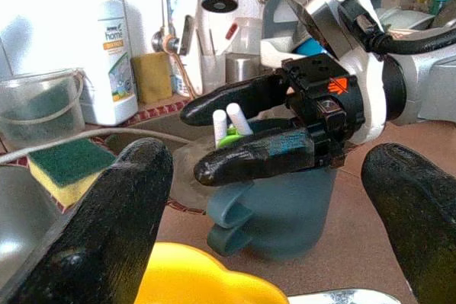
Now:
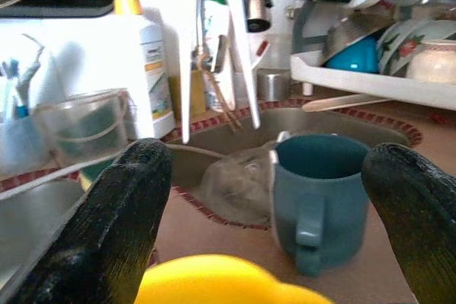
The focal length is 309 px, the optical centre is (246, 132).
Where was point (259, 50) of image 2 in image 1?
[228, 33]
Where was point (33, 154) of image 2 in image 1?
out of view
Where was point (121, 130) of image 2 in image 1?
[77, 113]
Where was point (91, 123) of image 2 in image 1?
[41, 104]
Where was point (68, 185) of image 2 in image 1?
[15, 172]
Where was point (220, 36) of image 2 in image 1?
[187, 17]
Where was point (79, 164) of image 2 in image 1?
[29, 148]
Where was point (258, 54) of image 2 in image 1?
[227, 37]
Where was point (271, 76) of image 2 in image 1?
[240, 61]
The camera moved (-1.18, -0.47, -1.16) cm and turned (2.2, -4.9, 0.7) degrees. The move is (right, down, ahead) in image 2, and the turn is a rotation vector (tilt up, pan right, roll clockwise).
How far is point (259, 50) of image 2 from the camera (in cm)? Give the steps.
Match in image 1: (228, 33)
Lens distortion: small
Corrected for the turn = (228, 33) rotated by (-2.2, 4.9, -0.7) degrees = (253, 46)
Shift in x = 253 - 259 = -6 px, too small to triangulate
Depth: about 68.7 cm
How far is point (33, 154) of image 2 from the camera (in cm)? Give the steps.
Match in image 1: out of view, so can't triangulate
Depth: about 43.6 cm
